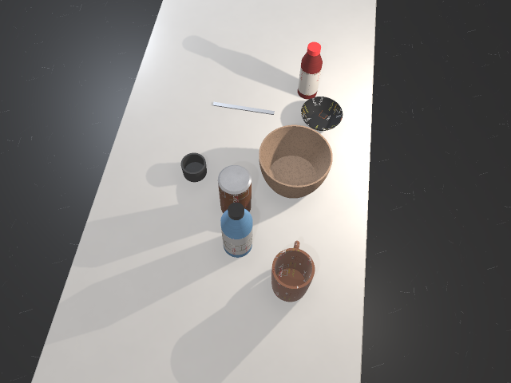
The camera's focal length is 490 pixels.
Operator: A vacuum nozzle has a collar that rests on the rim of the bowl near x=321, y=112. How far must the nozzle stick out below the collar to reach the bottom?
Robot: roughly 30 millimeters
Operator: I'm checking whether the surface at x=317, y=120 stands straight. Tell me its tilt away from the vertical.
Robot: roughly 90 degrees
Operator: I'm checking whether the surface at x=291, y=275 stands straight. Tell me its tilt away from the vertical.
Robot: roughly 90 degrees
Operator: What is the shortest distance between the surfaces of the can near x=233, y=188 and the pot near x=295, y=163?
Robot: roughly 36 millimeters
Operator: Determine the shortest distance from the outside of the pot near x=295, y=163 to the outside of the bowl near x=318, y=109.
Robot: roughly 48 millimeters
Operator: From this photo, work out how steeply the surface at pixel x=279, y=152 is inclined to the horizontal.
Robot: roughly 68 degrees
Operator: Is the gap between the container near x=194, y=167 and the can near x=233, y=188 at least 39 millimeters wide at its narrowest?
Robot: yes
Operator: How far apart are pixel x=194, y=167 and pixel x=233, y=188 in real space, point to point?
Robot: roughly 189 millimeters
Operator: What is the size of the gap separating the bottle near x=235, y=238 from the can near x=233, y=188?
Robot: roughly 24 millimeters
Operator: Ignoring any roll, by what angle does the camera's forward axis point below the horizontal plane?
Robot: roughly 62 degrees
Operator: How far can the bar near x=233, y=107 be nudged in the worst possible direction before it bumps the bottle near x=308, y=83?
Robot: roughly 80 millimeters
